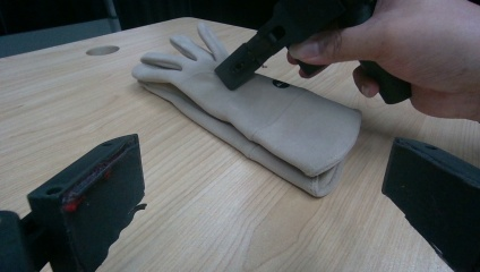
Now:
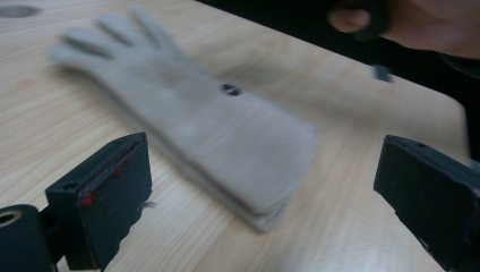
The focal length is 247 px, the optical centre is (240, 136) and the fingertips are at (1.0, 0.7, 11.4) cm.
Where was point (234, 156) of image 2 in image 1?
[288, 133]
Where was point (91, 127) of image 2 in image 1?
[165, 125]
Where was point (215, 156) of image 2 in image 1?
[271, 134]
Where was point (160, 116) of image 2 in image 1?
[224, 107]
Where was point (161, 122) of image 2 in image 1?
[225, 112]
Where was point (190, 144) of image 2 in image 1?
[250, 125]
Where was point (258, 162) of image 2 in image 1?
[308, 136]
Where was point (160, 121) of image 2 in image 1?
[224, 112]
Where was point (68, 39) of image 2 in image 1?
[145, 60]
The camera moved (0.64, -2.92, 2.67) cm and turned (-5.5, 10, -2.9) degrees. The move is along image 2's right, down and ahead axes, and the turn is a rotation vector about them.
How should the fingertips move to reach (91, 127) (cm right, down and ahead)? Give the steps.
Same point in image 1: (165, 125)
Lens distortion: small
Corrected for the turn = (165, 125) rotated by (5.5, -10, 2.9) degrees = (115, 94)
Shift in y = 94 - 127 = -33 px
Pixels from centre = 94 - 136 = -42 px
Depth = (focal length * move down - pixels from centre * move ahead) / shift = (247 * (-2.92) - (-42) * 2.67) / (-33) = (-721.24 - (-112.14)) / (-33) = -609.1 / (-33) = 18.5 cm
Right of the camera = (x - centre x) * depth / focal length = (91 - 240) * 18.5 / 247 = -11.2 cm
Down from the camera = (y - centre y) * depth / focal length = (127 - 136) * 18.5 / 247 = -0.7 cm
From the fingertips = (right, down, depth) - fingertips = (-11.2, -0.7, 18.5) - (1.0, 0.7, 11.4) = (-12.2, -1.4, 7.1) cm
If I closed now, would that point be between the fingertips? no
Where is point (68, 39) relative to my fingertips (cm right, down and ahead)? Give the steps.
Same point in image 1: (145, 60)
Lens distortion: small
Corrected for the turn = (145, 60) rotated by (5.5, -10, 2.9) degrees = (92, 18)
Shift in x = 92 - 68 = 24 px
Pixels from centre = 92 - 240 = -148 px
Depth = (focal length * move right - pixels from centre * move ahead) / shift = (247 * 0.64 - (-148) * 2.67) / 24 = (158.08 - (-395.16)) / 24 = 553.24 / 24 = 23.1 cm
Right of the camera ≈ -16.3 cm
Down from the camera ≈ -9.2 cm
From the fingertips = (right, down, depth) - fingertips = (-16.3, -9.2, 23.1) - (1.0, 0.7, 11.4) = (-17.3, -9.9, 11.7) cm
If I closed now, would that point be between the fingertips? no
